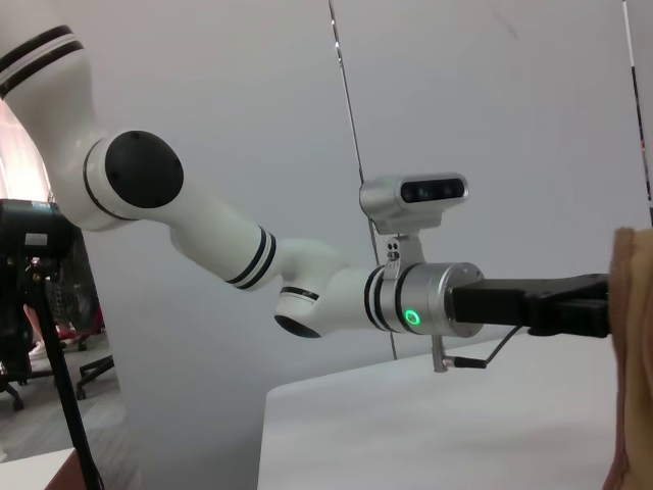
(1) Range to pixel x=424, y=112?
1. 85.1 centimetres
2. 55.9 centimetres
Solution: 1. 85.1 centimetres
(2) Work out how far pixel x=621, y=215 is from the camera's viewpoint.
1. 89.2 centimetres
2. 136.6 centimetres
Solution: 1. 89.2 centimetres
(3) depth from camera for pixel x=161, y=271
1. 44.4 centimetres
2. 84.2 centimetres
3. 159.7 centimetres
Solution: 2. 84.2 centimetres
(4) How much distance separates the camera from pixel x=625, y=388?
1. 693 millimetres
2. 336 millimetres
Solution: 2. 336 millimetres
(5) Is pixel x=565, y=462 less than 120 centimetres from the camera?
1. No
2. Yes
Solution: 2. Yes
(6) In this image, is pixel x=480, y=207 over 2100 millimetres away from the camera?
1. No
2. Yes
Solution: 1. No
